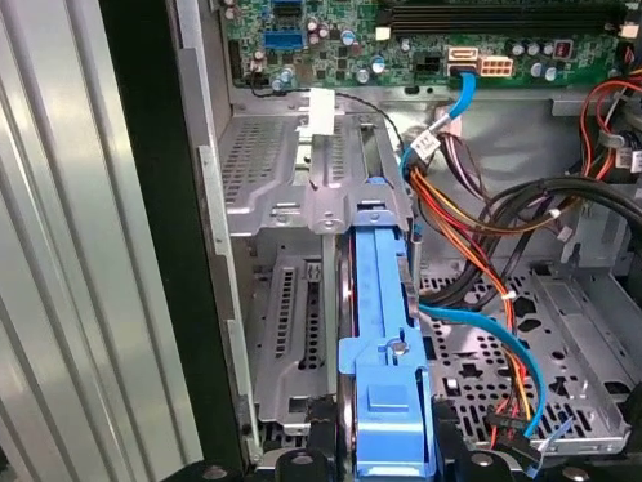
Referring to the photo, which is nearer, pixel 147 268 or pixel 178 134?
pixel 178 134

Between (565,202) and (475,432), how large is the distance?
15.1 centimetres

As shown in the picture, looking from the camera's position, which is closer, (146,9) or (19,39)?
(146,9)

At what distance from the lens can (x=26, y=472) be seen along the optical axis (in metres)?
0.543

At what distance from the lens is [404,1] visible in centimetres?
28.3

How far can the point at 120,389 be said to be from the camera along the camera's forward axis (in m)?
0.481

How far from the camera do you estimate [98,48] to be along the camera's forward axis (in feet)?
1.064

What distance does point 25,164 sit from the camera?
36.5cm

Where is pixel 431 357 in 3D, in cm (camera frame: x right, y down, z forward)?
(7.1, 7.4, 32.4)

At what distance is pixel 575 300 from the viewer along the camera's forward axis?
367 millimetres

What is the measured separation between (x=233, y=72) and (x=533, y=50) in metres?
0.178

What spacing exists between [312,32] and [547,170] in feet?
0.634

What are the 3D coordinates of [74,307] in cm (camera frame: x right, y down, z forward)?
(-20.3, 5.5, 43.1)

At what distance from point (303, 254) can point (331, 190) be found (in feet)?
0.546

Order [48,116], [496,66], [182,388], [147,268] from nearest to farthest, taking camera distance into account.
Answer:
[496,66] < [48,116] < [147,268] < [182,388]

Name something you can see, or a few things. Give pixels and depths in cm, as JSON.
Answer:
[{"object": "disk", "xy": [380, 311], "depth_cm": 16.6}, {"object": "grey metal drive cage", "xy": [277, 298], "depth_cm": 35.2}]

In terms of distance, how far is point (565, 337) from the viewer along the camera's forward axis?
1.078 feet

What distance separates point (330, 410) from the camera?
0.143m
